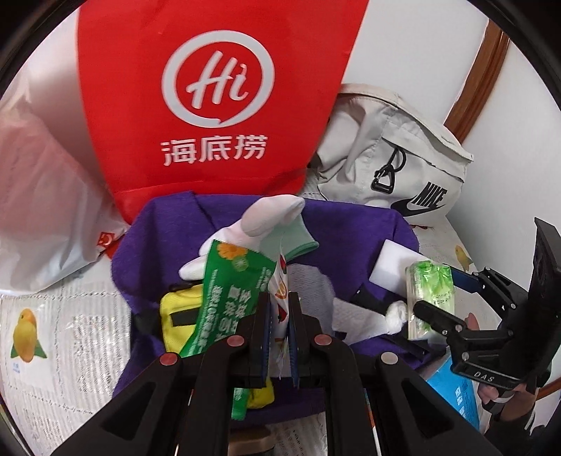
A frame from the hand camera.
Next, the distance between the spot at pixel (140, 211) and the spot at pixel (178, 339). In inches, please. 5.0 inches.
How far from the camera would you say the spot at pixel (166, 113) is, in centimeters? 12.9 centimeters.
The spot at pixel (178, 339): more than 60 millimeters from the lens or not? Yes.
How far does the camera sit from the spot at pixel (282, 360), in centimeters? 11.5 centimeters.
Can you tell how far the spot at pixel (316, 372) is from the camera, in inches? 2.5 inches.
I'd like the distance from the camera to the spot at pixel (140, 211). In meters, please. 0.180 meters.
